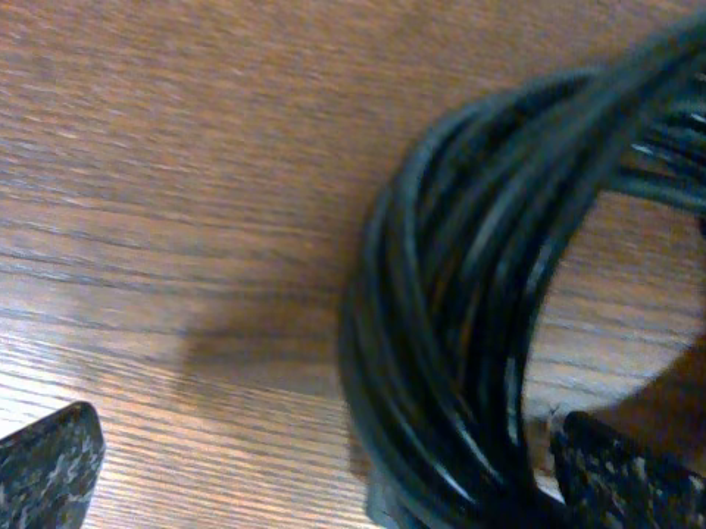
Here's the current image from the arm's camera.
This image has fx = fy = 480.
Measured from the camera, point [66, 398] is 11.1 centimetres away.
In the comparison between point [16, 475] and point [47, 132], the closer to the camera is point [16, 475].
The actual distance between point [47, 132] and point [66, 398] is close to 6.3 centimetres.
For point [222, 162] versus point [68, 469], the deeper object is point [222, 162].
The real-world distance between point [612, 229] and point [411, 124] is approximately 5.6 centimetres.
